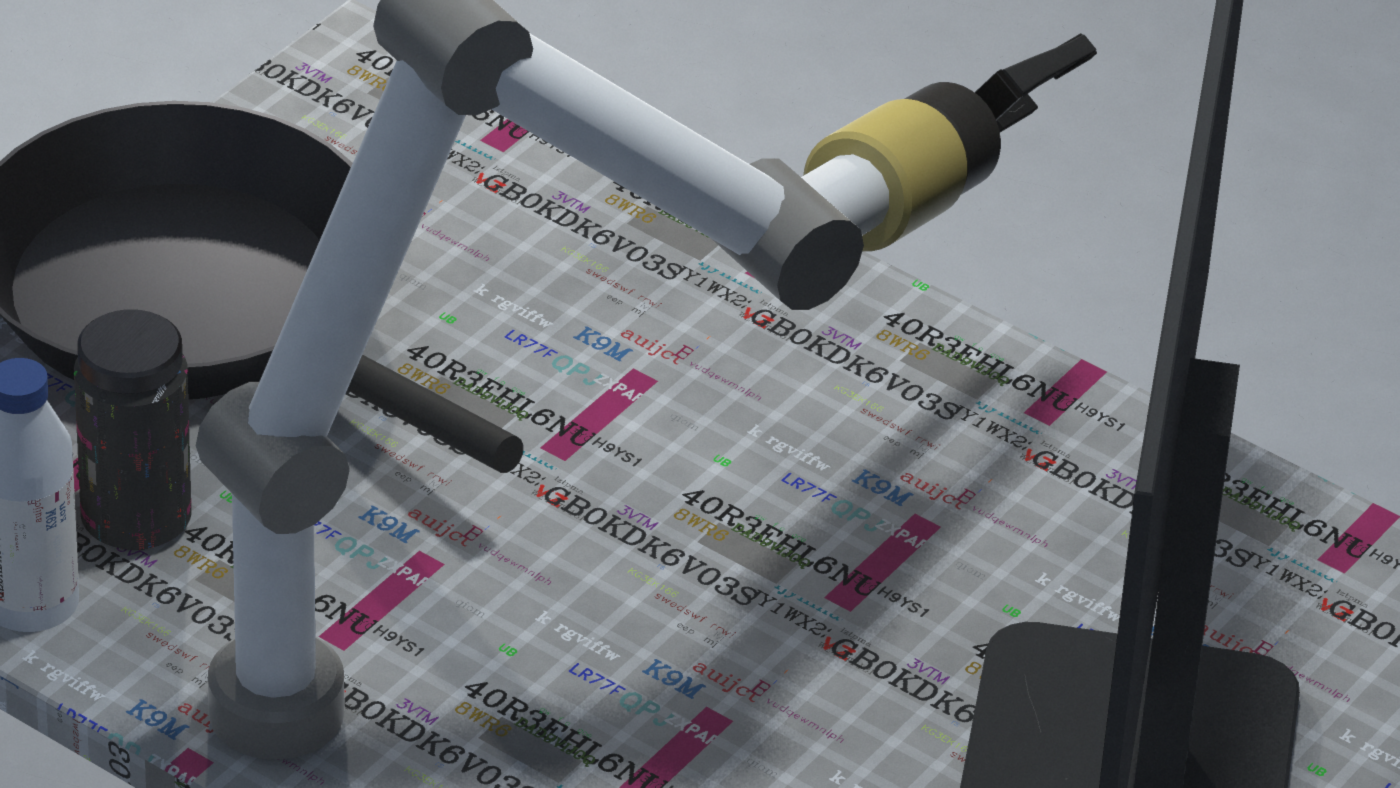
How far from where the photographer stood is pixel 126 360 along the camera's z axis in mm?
3008

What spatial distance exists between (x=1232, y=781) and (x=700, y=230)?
422 mm

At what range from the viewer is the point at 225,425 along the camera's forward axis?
2.859 meters

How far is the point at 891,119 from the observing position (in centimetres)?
292.7

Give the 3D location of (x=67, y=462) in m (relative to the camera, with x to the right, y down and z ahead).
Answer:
(-0.334, 0.036, 2.978)

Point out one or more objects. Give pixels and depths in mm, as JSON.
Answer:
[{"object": "pan", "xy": [189, 247], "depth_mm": 3277}, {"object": "jar", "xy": [132, 430], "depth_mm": 3022}]

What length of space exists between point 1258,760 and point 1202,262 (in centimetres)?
28.8

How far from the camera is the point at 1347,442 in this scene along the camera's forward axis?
418.2cm

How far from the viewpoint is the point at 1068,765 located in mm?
2975

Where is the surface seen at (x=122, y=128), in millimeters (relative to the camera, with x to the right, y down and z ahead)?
(-339, -156, 3308)

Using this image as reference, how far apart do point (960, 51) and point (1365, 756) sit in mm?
1595

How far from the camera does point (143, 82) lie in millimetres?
4451

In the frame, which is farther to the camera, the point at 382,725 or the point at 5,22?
the point at 5,22

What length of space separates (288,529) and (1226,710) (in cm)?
52.2

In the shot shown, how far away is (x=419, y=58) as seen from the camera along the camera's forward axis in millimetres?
2754

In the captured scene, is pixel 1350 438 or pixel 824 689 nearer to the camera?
pixel 824 689

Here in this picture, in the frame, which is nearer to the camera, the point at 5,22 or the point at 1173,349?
the point at 1173,349

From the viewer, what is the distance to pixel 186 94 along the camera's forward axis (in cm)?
444.1
